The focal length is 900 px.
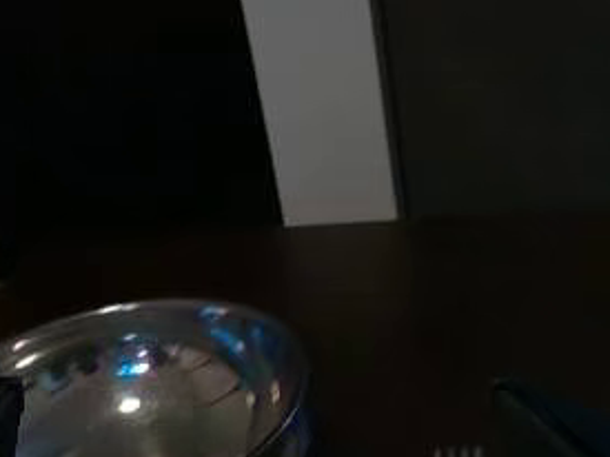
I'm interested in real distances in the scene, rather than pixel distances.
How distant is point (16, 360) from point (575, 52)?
2.303 ft

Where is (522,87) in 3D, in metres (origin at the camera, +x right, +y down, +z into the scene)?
(0.211, -0.137, 0.946)

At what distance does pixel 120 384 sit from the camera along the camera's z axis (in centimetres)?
38.3

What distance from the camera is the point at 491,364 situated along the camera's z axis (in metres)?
0.443

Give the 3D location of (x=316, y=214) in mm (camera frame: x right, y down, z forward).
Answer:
(11, -15, 1017)

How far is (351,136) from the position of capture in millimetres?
978

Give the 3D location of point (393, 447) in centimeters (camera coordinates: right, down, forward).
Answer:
(3.7, 9.3, 38.8)

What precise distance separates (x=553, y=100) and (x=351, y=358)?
0.557m

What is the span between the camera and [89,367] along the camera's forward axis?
388 mm

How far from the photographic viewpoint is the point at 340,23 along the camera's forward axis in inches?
37.03

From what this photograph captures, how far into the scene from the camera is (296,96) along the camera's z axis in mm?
976

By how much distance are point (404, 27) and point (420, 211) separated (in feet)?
0.644

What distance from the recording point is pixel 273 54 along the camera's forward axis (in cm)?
96.5

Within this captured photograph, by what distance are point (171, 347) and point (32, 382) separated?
0.063m

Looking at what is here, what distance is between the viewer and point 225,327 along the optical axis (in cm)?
38.5

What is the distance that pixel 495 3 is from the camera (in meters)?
0.924
